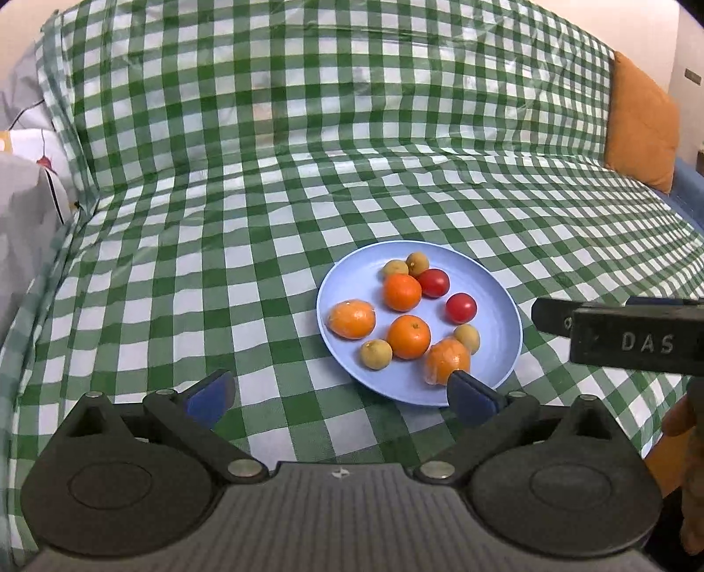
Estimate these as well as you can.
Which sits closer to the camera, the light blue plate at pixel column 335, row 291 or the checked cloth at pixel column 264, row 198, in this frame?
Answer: light blue plate
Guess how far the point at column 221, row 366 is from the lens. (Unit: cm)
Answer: 26.8
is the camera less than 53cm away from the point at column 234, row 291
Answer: yes
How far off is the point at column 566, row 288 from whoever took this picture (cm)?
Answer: 35.9
